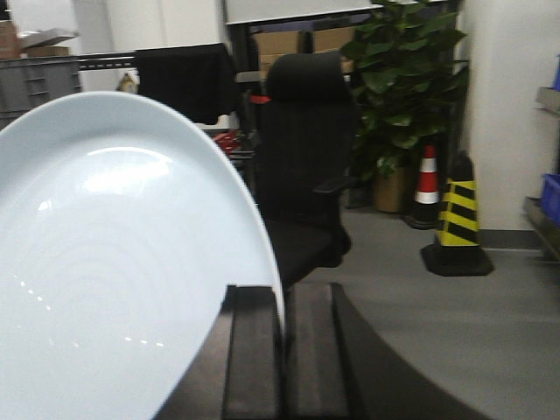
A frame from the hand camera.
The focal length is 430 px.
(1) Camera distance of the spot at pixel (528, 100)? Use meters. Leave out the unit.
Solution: 2.021
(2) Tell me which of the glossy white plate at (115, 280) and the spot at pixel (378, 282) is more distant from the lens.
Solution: spot at pixel (378, 282)
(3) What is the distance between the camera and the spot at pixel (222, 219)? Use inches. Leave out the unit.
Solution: 6.4
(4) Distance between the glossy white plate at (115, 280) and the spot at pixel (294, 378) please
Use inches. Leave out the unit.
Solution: 4.4
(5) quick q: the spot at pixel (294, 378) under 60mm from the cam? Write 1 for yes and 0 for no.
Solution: 0
